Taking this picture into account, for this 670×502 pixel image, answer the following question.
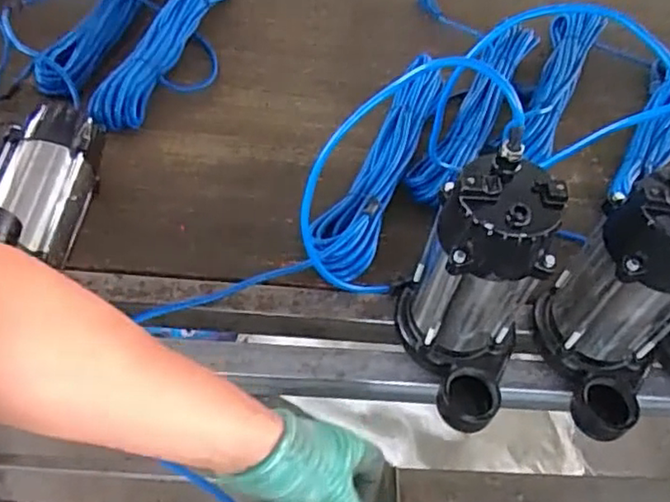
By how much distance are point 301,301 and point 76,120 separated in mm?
320

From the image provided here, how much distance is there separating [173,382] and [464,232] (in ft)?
0.830

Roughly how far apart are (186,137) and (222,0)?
278 mm

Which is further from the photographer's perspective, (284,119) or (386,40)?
(386,40)

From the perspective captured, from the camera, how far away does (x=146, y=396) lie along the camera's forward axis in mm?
413

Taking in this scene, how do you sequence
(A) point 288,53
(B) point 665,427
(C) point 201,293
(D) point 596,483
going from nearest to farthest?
1. (D) point 596,483
2. (C) point 201,293
3. (A) point 288,53
4. (B) point 665,427

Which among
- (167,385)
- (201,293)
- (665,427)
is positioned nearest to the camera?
(167,385)

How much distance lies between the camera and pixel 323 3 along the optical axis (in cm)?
99.9

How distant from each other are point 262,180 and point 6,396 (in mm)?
465

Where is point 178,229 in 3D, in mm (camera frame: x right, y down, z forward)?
(-186, -26, 742)

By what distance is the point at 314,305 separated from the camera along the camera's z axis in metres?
0.697

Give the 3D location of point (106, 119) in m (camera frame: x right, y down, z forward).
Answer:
(-0.287, -0.165, 0.773)

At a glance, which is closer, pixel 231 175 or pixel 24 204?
pixel 24 204

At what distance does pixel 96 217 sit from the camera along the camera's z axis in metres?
0.737

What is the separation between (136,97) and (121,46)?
9.1cm

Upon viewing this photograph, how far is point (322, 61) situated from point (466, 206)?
0.509m

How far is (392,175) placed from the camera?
75.4cm

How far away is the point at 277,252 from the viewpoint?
728 millimetres

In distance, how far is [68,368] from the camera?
15.16 inches

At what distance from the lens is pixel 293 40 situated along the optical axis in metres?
0.938

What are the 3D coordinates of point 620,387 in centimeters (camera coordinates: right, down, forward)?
(27.7, 13.1, 62.1)

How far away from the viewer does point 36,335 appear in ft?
1.234

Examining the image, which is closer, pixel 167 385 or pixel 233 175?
pixel 167 385
